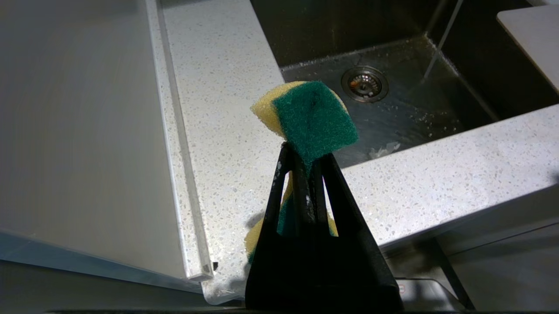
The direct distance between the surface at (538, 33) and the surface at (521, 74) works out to 11.6 cm.
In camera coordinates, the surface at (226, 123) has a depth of 35.7 cm.
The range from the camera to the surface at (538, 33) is 44.7 cm.
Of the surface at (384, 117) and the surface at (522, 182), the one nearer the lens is the surface at (522, 182).
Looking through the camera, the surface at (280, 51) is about 66.8 cm away.
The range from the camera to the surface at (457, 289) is 93.5 cm.
